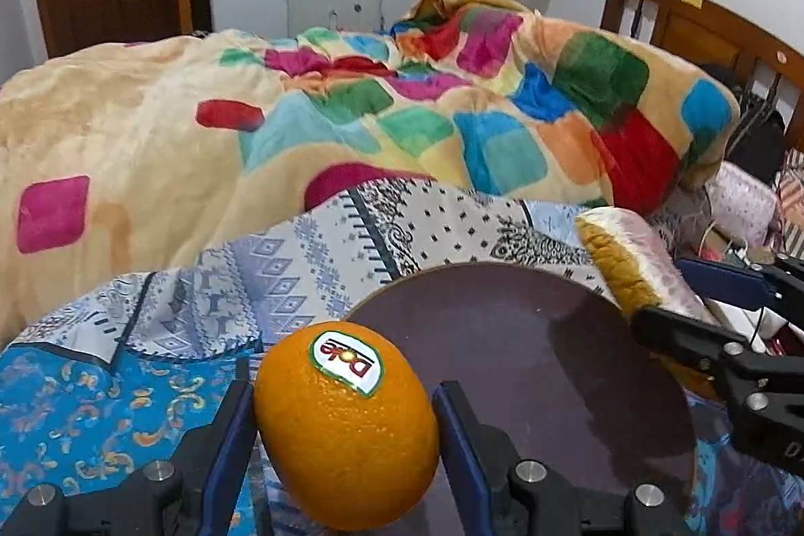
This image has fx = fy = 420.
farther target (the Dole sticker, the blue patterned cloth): blue patterned cloth
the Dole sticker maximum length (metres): 0.019
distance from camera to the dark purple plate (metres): 0.190
